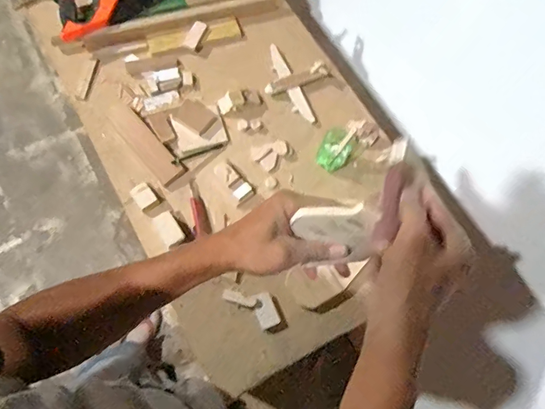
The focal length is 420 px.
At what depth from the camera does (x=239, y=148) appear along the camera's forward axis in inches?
32.80

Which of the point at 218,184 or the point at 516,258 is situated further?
the point at 516,258

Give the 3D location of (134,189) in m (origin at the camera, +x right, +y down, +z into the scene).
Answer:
(-0.259, -0.028, 0.758)

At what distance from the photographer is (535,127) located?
104.6 cm

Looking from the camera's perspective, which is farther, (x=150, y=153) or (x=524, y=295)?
(x=524, y=295)

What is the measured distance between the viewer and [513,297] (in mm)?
1064

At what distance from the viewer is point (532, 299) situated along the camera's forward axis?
3.417 ft

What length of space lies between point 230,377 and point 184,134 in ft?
1.52

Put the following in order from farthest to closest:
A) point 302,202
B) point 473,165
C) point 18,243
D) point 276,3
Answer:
point 18,243, point 473,165, point 276,3, point 302,202

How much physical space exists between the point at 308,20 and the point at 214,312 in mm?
1090

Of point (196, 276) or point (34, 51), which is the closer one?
point (196, 276)

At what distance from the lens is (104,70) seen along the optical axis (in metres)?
0.86

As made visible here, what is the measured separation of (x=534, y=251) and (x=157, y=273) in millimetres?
959

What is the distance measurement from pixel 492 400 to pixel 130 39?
1.25 m

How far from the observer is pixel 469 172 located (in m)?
1.15

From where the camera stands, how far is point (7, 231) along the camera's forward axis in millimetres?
1511

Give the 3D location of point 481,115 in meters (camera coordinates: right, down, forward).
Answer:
(0.540, -0.232, 1.144)

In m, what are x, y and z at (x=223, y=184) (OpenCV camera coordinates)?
(-0.094, -0.038, 0.781)

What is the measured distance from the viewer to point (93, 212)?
159.5 centimetres

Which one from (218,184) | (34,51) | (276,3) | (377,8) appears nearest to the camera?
(218,184)

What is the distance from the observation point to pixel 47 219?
154.8cm

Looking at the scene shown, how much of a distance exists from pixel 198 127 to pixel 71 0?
393mm

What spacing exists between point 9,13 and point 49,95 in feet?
1.22
